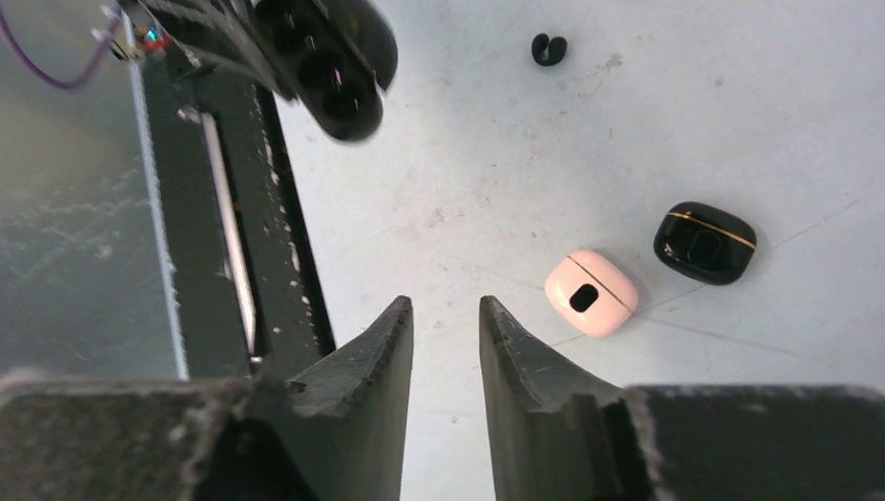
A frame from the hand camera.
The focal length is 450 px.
Relative to the jaws, the side-to-side position of the pink case near (591,293) is 9.0 centimetres to the right.
For the fingertips to be even with the pink case near (591,293), the arm must advance 7.4 centimetres.
